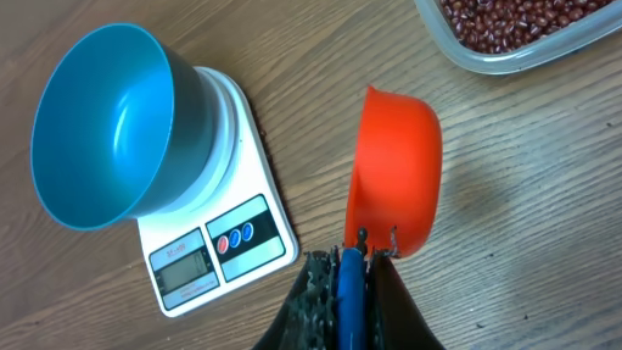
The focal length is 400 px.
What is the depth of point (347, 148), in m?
0.34
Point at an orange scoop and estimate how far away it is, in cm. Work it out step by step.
Location: (396, 175)
Edge pixels: (354, 166), (440, 180)
Span in pixels = sqrt((440 - 354)**2 + (180 - 166)**2) = 87 px
Physical span ~ 2.9 cm
Distance from the camera = focal length * physical span / span in pixels = 400 * 2.9 / 87 = 13.3 cm
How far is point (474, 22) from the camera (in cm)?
27.9
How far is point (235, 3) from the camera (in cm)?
42.2
